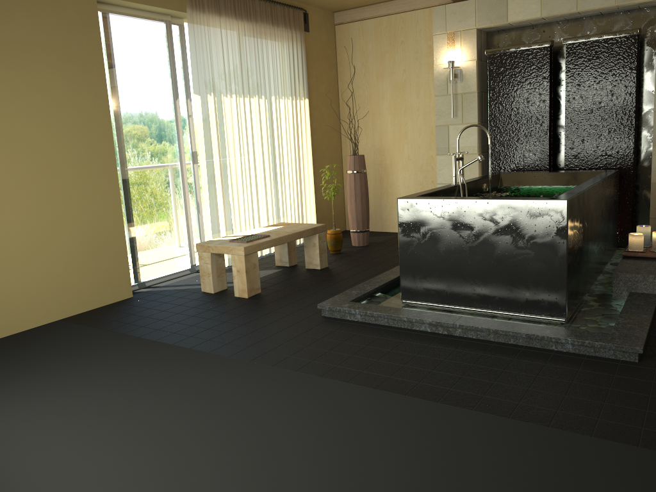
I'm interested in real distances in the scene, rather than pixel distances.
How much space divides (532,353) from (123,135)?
11.6 feet

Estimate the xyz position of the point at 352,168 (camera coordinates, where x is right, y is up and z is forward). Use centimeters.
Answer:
(26, 73, 601)

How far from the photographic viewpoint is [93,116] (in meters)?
4.23

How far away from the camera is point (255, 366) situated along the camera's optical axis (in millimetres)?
3012

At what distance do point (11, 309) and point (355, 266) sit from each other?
276 centimetres

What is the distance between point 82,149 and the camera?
4.17 m

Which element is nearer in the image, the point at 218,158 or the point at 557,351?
the point at 557,351

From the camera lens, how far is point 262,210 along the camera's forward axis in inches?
230

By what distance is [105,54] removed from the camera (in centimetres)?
449

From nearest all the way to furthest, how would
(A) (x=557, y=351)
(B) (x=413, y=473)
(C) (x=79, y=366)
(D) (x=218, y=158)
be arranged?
1. (B) (x=413, y=473)
2. (A) (x=557, y=351)
3. (C) (x=79, y=366)
4. (D) (x=218, y=158)

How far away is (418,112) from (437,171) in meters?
0.81

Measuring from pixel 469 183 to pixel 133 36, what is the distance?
3018 millimetres

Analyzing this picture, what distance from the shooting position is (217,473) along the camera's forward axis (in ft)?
6.74

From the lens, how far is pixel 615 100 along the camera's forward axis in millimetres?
5081

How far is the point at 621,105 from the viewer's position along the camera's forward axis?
5.06m

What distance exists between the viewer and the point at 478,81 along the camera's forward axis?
5.75m

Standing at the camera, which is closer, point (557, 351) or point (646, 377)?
point (646, 377)

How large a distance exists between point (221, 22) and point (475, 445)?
4.44 meters

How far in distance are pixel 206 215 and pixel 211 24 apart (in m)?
1.72

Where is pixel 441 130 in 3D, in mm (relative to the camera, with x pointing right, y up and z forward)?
(1196, 1132, 6008)

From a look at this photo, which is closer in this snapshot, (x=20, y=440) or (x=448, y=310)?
(x=20, y=440)

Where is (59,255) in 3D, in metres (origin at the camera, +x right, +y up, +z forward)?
(-1.92, -0.13, 4.06)

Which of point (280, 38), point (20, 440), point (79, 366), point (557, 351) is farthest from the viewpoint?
point (280, 38)
